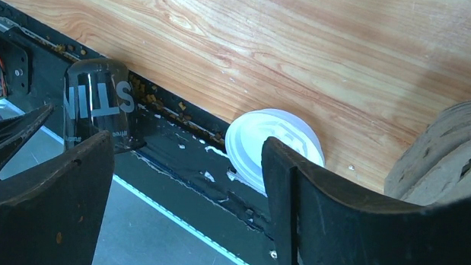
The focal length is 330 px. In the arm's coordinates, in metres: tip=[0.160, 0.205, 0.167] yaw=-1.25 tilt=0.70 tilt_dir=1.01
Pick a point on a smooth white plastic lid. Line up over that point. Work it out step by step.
Smooth white plastic lid: at (260, 124)
Spot straight below the gripper: (281, 64)
Offset right in the image ≈ -0.013 m
Offset up in the image ≈ -0.054 m
Image right, in the arm's axes = (cos(yaw), sin(yaw)) = (cos(-1.25), sin(-1.25)) = (0.315, -0.949)
Image up, in the arm's axes = (-sin(yaw), cos(yaw)) = (0.949, 0.315)
Move = offset right * image right + offset up * image up = -0.013 * (0.315, -0.949) + (-0.054) * (0.949, 0.315) = (-0.055, -0.005) m
Target = tip + move = (0.160, 0.205) + (-0.055, -0.005) = (0.105, 0.200) m
Length of the move = sqrt((-0.055)^2 + (-0.005)^2) = 0.055 m
Lined up before the move (within 0.02 m)? 0.055 >= 0.02, so no
